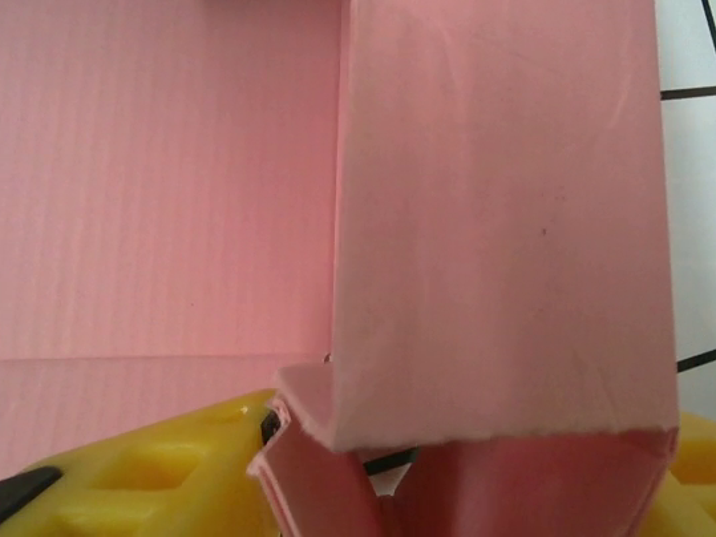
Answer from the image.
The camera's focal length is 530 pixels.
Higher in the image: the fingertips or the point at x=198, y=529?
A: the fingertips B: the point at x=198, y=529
A
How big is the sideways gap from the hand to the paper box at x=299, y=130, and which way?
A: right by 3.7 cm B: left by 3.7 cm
B
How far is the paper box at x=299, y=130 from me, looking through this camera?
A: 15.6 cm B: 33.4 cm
A
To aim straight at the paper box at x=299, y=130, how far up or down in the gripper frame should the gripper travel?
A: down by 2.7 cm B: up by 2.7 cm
B
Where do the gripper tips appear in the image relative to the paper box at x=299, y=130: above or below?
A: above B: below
B
